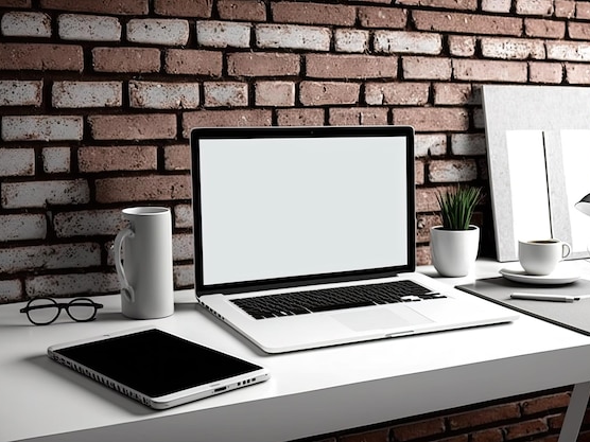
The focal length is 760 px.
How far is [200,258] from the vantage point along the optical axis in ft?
5.17

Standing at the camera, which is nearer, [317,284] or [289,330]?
[289,330]

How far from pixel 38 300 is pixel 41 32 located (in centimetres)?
58

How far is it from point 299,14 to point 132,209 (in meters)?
0.65

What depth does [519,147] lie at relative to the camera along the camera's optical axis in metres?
2.06

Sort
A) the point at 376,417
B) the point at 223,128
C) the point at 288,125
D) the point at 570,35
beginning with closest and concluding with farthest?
1. the point at 376,417
2. the point at 223,128
3. the point at 288,125
4. the point at 570,35

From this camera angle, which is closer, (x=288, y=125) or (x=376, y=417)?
(x=376, y=417)

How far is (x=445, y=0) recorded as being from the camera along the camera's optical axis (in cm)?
202

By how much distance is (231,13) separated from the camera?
178 cm

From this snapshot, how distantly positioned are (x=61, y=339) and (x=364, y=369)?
1.84 ft

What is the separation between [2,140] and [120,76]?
287 mm

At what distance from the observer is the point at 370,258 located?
68.8 inches

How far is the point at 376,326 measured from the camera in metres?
1.37

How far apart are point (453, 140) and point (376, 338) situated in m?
0.90

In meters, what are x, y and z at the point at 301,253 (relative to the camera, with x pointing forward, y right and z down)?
(1.68, 0.02, 0.07)

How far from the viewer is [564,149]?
2.11m

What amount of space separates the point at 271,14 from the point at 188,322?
790 mm

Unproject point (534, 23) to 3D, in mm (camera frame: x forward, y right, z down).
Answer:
(2145, 680, -561)

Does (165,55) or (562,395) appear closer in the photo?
(165,55)

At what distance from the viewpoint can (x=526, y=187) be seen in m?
2.05

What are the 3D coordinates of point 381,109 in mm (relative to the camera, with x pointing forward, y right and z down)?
(1971, 225, -290)

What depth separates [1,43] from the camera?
1.59 metres

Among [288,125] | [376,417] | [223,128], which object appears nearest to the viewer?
[376,417]
